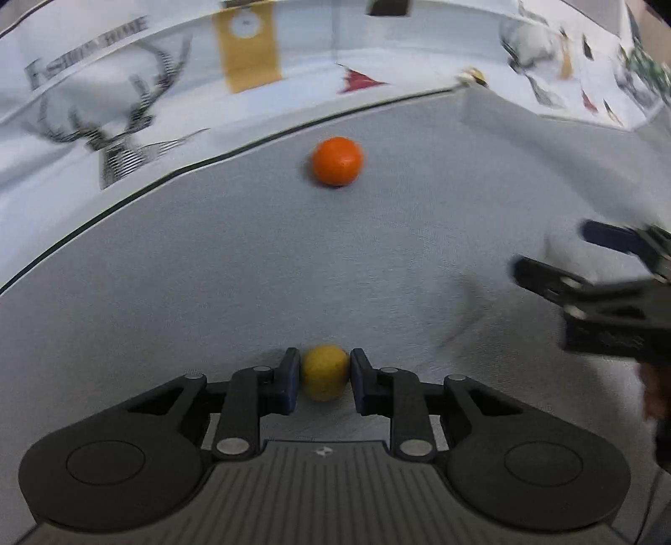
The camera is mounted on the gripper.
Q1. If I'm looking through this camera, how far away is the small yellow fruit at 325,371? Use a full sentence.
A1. The distance between the lens and the small yellow fruit at 325,371 is 13.2 centimetres.

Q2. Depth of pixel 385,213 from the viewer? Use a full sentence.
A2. The range from the camera to pixel 385,213 is 21.9 centimetres.

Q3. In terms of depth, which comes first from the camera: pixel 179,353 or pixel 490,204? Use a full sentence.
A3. Of pixel 179,353 and pixel 490,204, the one in front from the camera's view is pixel 179,353.

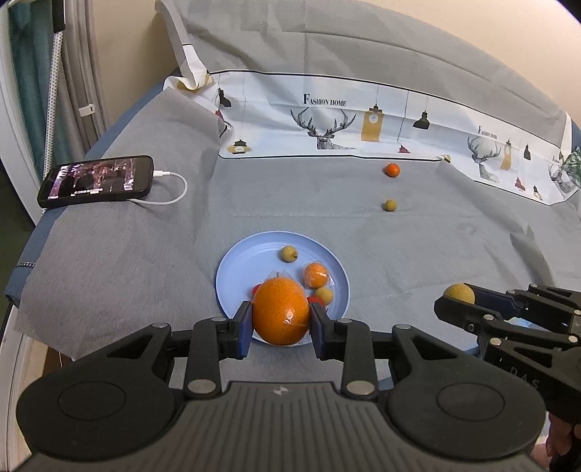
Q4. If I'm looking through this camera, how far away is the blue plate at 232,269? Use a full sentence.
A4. The distance between the lens and the blue plate at 232,269 is 40.9 centimetres.

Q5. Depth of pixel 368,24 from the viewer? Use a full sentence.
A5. The range from the camera to pixel 368,24 is 52.9 centimetres.

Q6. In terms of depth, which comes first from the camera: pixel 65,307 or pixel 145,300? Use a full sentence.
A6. Of pixel 65,307 and pixel 145,300, the one in front from the camera's view is pixel 65,307.

